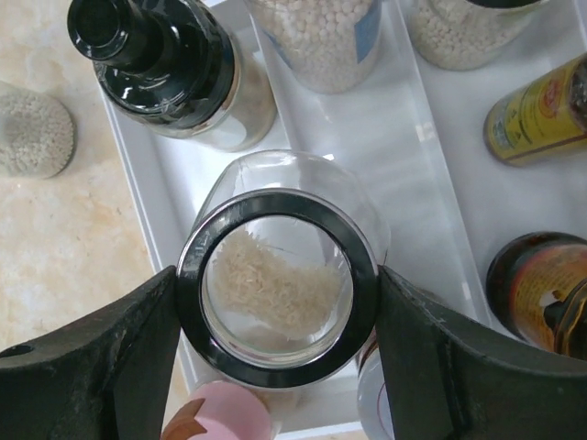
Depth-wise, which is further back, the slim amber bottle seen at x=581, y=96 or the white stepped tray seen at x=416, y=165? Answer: white stepped tray
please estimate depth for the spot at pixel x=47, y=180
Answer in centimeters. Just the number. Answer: 31.0
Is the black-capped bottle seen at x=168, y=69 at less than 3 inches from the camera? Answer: No.
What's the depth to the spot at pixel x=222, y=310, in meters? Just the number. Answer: 0.135
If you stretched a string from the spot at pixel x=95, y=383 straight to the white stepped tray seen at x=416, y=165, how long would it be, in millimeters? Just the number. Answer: 223
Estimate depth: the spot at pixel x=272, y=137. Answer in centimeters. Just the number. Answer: 27.2
